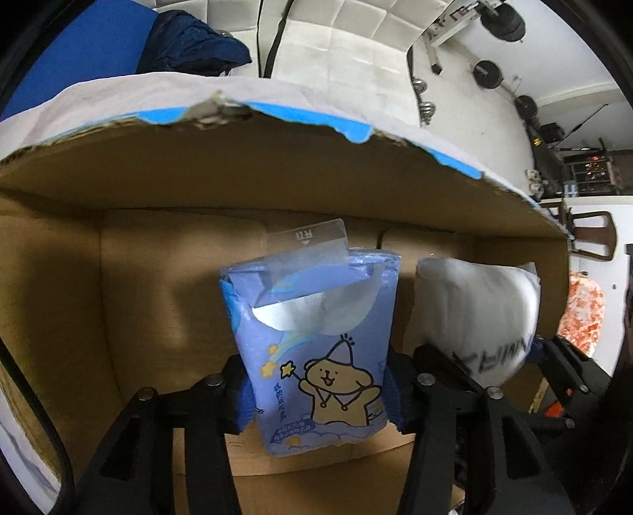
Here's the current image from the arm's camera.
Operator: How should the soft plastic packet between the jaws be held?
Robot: Gently, without squeezing too hard.
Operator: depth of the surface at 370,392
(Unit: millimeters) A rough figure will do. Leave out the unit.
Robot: 92
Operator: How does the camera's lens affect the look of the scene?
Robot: It gives a wide, fisheye-like view with curved lines and dark edges.
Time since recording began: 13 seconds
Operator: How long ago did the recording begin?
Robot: 13 seconds ago
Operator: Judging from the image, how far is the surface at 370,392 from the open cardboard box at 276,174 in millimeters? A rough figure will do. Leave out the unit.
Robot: 92
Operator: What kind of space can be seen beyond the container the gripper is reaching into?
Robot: It is an indoor room with exercise weights, a chair and white quilted padding.
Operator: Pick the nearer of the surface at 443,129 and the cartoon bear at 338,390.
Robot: cartoon bear at 338,390
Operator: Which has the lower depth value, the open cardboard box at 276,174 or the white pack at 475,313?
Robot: open cardboard box
